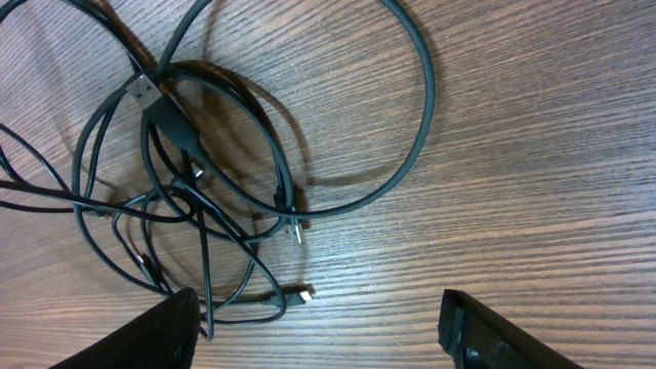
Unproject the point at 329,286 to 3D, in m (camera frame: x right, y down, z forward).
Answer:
(0.003, 0.065, 0.211)

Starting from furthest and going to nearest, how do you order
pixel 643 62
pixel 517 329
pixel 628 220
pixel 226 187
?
pixel 226 187
pixel 628 220
pixel 643 62
pixel 517 329

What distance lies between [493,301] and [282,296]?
12.7 centimetres

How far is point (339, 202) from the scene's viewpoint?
181 millimetres

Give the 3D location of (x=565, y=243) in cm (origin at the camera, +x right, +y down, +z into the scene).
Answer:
(11.0, 2.7, 15.0)

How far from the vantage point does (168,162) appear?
20.3 cm

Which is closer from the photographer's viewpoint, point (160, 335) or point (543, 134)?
point (160, 335)

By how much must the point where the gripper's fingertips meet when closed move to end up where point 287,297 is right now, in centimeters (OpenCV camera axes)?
(-2.5, 4.3, 13.1)

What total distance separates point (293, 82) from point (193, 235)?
136 millimetres

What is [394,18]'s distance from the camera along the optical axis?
134 millimetres

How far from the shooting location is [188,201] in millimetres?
214

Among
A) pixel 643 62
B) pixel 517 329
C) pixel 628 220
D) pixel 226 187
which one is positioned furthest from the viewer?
pixel 226 187

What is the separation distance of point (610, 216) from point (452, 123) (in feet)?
0.252

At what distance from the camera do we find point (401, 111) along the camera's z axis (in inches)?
5.86

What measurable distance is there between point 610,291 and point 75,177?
325 mm

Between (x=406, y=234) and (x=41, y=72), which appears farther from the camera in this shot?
(x=41, y=72)

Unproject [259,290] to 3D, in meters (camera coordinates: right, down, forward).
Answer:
(-0.046, 0.076, 0.236)

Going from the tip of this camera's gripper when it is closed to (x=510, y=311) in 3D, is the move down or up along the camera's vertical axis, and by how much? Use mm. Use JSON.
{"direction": "down", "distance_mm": 33}

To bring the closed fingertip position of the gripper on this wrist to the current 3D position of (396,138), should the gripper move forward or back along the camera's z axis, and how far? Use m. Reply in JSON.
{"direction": "forward", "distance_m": 0.060}

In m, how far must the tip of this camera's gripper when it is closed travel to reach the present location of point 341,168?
0.088

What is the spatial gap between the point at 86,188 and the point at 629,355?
1.127 ft

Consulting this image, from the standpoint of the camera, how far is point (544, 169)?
13.9cm

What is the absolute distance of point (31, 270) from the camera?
13.58 inches

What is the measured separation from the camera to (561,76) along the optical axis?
12.3cm

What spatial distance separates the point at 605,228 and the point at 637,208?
13 mm

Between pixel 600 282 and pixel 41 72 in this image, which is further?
pixel 41 72

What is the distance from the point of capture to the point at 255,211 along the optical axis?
0.204m
